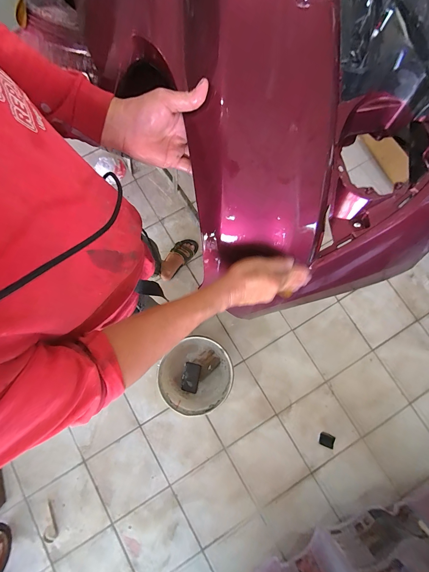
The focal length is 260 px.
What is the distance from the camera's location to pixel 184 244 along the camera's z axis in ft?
4.536

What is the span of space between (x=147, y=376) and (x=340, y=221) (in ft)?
3.595

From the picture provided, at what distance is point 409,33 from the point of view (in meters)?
0.380

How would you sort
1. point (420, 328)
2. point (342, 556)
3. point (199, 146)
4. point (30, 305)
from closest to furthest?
point (30, 305)
point (199, 146)
point (342, 556)
point (420, 328)

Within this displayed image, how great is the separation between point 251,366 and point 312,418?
36.9 cm

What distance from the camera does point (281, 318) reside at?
134.5 cm

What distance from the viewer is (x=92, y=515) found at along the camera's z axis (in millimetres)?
1152

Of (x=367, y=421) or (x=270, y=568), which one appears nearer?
(x=270, y=568)

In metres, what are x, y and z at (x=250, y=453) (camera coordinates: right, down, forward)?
(0.167, 0.783, 1.215)

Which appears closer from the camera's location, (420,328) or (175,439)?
(175,439)

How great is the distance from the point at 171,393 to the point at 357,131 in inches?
41.35

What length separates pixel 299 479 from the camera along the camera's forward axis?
1.186 metres

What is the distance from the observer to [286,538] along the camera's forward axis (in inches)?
43.30

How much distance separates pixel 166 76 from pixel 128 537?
1627mm

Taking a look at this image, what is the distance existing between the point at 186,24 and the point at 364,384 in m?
1.487

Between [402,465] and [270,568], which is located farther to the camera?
[402,465]

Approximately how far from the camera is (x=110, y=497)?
3.829 feet

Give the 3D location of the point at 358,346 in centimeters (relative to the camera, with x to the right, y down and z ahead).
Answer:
(73.2, 30.8, 132.5)

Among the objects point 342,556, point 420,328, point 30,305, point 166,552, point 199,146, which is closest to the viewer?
point 30,305

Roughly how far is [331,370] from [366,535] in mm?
596

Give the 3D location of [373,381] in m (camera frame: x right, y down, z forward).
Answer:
(0.791, 0.475, 1.298)

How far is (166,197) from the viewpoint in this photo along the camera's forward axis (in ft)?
4.904

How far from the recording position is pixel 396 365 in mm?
1312
